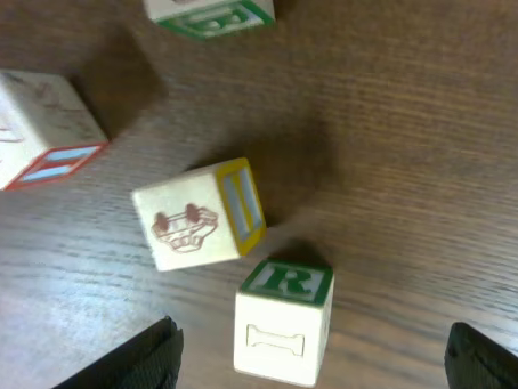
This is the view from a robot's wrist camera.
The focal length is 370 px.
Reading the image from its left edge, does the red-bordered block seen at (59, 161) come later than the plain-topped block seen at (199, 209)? no
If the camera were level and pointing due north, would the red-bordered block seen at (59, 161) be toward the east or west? west
